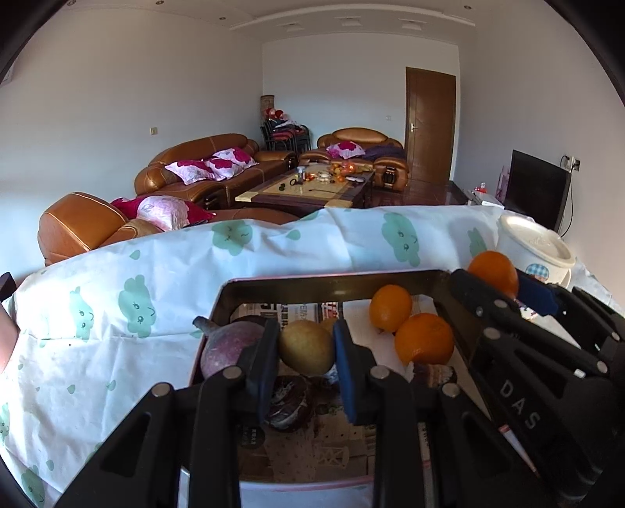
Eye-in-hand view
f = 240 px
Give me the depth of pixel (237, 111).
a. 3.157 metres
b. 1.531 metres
a
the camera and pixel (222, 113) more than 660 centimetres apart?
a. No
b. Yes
a
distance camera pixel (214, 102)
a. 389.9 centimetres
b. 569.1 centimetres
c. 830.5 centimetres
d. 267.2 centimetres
d
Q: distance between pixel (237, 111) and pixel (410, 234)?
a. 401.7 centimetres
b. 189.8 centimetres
a
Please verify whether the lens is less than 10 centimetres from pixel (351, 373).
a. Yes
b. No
a
